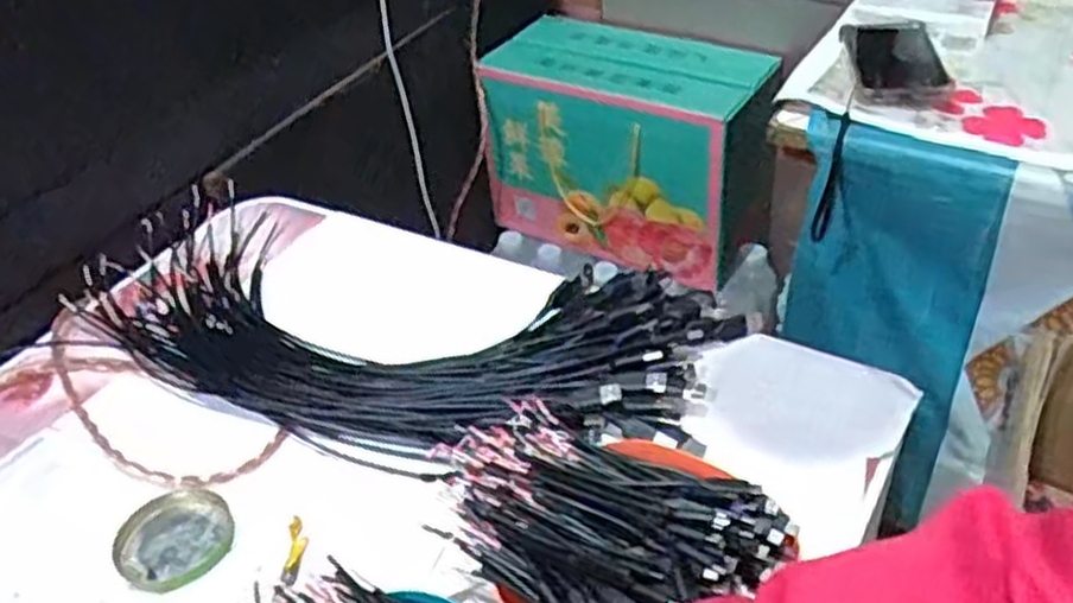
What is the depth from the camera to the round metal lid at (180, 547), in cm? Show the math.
Opposite edges: (120, 575), (227, 504)
True size parallel to the image plane ≈ 7.5 cm
Size in the image = sqrt((227 - 120)^2 + (575 - 504)^2) = 128 px
Focal length ≈ 930 px
Distance = focal length * true size / size in the image = 930 * 7.5 / 128 = 54.5 cm
